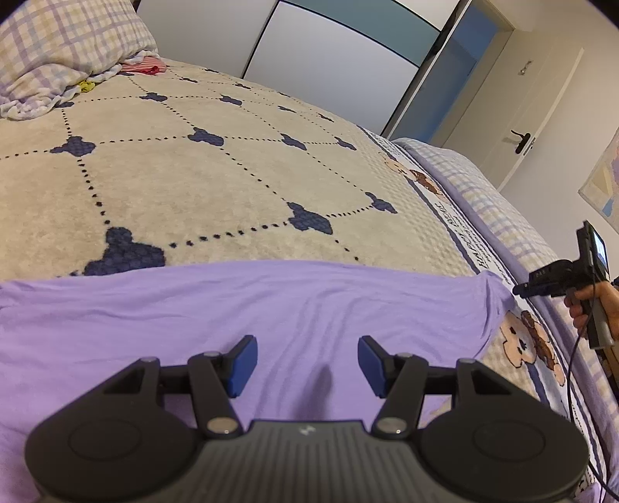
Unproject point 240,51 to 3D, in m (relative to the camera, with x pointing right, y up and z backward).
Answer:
(-0.349, 1.161, -1.160)

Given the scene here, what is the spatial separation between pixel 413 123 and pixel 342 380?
3577 millimetres

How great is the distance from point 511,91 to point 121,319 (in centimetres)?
260.7

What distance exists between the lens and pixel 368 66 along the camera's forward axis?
1.28 m

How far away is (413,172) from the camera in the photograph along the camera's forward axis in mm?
835

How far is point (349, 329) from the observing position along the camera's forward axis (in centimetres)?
22.4

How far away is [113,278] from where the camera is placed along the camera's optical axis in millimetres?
160

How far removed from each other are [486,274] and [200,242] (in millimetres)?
493

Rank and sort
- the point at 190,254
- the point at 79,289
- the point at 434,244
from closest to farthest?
the point at 79,289 → the point at 190,254 → the point at 434,244

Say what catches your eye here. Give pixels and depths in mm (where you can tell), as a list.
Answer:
- checked pillow (58, 47)
- beige blanket (194, 174): 301 mm
- lilac garment (248, 310): 194 mm
- door (534, 116)

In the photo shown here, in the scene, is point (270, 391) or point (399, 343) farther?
point (399, 343)

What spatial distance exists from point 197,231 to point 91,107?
388mm

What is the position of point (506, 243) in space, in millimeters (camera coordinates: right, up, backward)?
(545, 80, -653)

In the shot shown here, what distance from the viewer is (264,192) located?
1.108 ft

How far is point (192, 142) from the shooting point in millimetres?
363

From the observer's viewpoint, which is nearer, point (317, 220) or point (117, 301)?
point (117, 301)

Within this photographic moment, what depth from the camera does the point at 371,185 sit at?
0.55m

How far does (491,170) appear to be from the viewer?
1.72 meters
